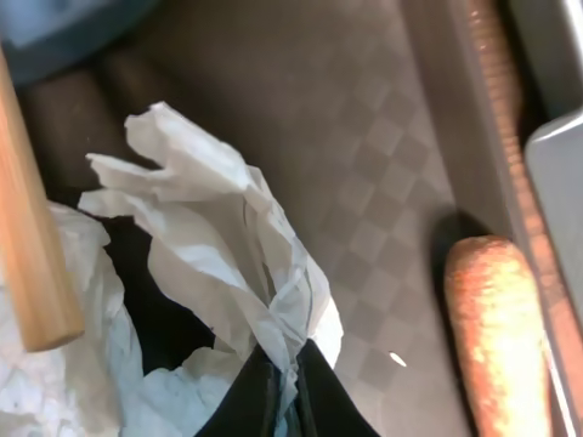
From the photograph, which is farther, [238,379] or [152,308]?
[152,308]

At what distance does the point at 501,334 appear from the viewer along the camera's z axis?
0.399 feet

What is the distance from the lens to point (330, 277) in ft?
0.441

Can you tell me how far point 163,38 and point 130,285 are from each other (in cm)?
8.0

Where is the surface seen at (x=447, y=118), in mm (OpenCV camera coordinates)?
(58, -38, 149)

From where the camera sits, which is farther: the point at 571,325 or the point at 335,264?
the point at 571,325

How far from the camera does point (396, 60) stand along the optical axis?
5.87 inches

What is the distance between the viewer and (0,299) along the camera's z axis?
8.9 cm

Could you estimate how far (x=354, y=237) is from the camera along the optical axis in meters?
0.138

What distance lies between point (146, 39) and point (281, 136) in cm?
5.4

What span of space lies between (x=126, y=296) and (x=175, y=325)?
17 millimetres

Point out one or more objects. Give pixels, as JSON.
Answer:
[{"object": "tissue", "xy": [213, 230]}]

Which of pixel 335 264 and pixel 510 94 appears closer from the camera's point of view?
pixel 335 264

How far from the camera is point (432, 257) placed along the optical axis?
5.72 inches

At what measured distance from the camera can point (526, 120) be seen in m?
0.162

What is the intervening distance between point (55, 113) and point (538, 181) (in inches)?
6.98

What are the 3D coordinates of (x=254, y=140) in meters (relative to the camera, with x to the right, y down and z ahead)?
(-0.013, -0.026, 0.132)

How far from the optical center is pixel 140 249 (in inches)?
4.69
